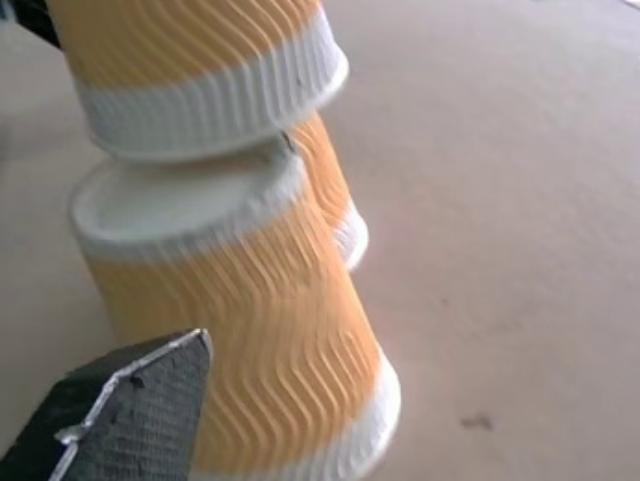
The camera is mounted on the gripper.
The cups at column 240, row 327 sit 6.9 in from the camera.
The spot at pixel column 221, row 6 appears at a camera distance of 6.4 in.
In the real scene, the spot at pixel column 436, row 166 and the cups at column 240, row 327 are separated by 6.7 in, point to point.
The depth at the spot at pixel column 436, row 166 is 12.6 in.
As far as I can tell, the spot at pixel column 433, row 13 is 18.6 in from the camera.
Between the spot at pixel column 143, row 363 and the spot at pixel column 635, row 320, the one that comes first in depth is the spot at pixel column 143, row 363.
